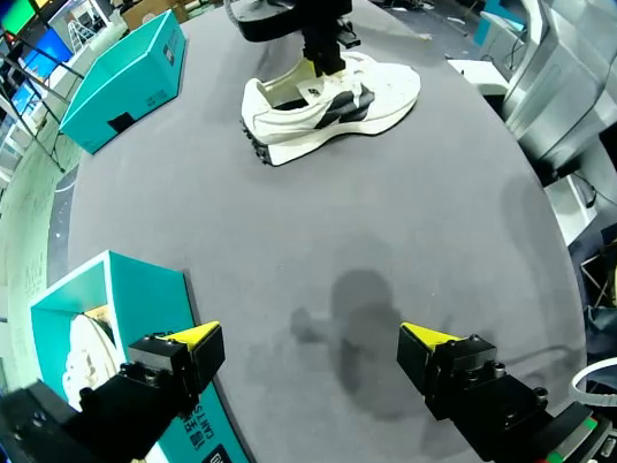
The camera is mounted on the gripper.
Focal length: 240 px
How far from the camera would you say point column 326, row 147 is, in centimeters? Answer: Maybe 34.2 centimeters.
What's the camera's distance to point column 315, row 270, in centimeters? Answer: The depth is 29.3 centimeters.
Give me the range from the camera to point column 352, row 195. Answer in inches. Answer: Around 12.4 inches.
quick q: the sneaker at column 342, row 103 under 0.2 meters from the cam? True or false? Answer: false
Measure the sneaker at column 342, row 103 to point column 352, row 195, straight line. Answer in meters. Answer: Straight line: 0.123 meters.
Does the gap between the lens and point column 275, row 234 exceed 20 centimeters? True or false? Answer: true
